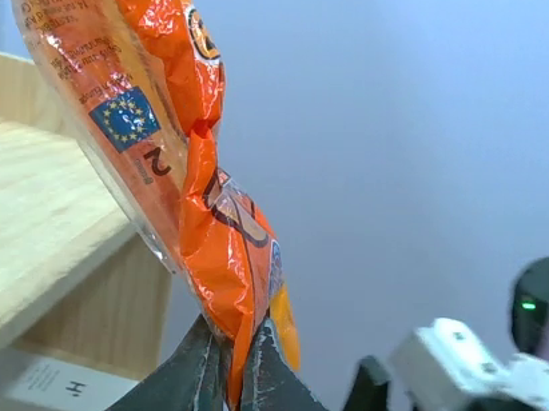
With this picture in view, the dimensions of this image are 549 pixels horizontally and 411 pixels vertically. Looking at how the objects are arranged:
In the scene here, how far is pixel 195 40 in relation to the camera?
0.11 meters

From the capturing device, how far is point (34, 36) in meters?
0.11

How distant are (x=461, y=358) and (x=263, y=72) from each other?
0.44 meters

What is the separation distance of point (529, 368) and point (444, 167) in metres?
0.41

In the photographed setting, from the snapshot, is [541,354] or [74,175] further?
[74,175]

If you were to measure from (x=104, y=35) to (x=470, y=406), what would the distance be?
7.82 inches

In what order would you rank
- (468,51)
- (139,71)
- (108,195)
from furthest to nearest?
1. (468,51)
2. (108,195)
3. (139,71)

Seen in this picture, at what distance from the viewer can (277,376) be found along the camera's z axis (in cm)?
9.5

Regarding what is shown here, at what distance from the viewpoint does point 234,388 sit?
0.09 m

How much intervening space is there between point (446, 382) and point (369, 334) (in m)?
0.47

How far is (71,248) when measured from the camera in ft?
0.84

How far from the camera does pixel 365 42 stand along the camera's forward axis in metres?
0.57

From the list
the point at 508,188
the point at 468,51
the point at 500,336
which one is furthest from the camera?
the point at 500,336

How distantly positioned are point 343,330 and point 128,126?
618 millimetres

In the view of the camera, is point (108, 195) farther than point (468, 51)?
No

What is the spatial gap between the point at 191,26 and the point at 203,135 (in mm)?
23

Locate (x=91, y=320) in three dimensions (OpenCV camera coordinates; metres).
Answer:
(-0.174, 0.110, 0.484)

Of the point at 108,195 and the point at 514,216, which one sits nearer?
the point at 108,195

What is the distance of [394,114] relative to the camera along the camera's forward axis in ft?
1.94

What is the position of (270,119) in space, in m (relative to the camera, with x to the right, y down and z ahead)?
(-0.005, -0.099, 0.609)

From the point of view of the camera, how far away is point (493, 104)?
575 mm

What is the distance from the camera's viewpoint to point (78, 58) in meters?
0.11

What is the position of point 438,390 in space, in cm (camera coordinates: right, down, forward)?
(7.3, 8.2, 22.6)
